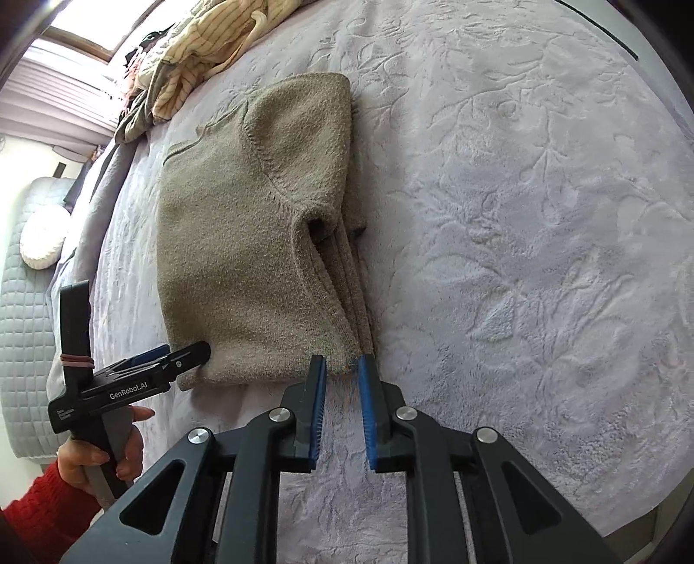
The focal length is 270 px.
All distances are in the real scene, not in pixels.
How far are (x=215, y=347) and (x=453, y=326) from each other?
17.8 centimetres

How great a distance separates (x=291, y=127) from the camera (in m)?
0.184

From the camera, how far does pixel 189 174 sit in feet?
0.764

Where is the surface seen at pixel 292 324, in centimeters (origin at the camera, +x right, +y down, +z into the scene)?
(-3.0, 1.8, 16.7)

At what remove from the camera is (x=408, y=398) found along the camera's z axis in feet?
0.457

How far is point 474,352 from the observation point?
0.125 metres

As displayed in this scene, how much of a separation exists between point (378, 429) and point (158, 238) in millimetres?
275

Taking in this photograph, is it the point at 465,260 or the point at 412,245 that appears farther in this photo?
the point at 412,245

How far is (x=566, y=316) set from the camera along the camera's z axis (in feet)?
0.329

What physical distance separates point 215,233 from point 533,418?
252 millimetres

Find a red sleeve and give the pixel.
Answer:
[39, 507]

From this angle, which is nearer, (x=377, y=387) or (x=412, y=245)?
(x=377, y=387)

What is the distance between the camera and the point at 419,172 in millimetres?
156

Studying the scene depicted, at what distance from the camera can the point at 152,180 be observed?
1.180 feet

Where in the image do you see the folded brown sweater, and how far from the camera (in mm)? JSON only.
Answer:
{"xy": [256, 242], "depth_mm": 178}

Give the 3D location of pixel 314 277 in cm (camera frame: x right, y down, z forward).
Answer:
(-1.5, -1.1, 15.0)

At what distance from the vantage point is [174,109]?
1.234ft

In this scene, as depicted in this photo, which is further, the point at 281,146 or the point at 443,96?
the point at 281,146

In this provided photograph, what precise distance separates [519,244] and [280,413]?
0.138 m
